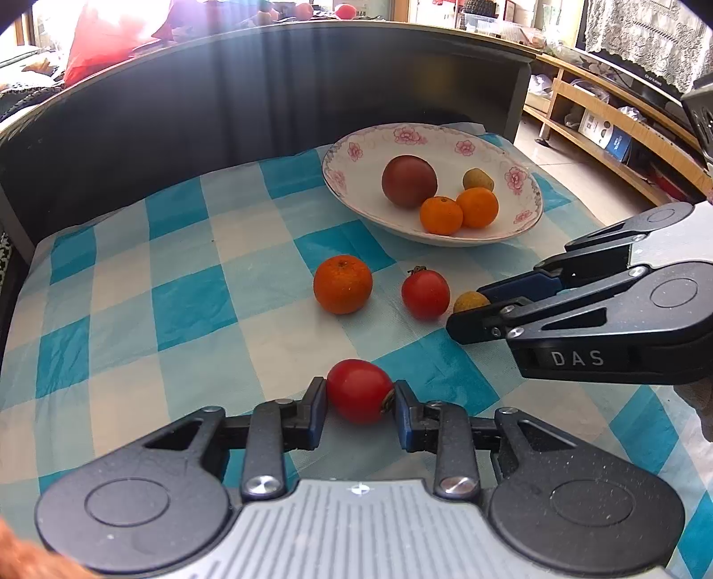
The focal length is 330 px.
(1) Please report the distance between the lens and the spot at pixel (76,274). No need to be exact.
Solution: Roughly 8in from the viewpoint.
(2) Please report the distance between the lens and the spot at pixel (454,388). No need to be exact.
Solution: Roughly 7in from the viewpoint.
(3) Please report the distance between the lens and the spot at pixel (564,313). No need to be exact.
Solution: Roughly 4in from the viewpoint.
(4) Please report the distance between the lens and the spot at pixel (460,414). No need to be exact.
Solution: Roughly 4in from the viewpoint.
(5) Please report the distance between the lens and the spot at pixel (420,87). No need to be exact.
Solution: Roughly 12in from the viewpoint.
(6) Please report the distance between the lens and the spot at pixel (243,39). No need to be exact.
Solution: Roughly 7in from the viewpoint.
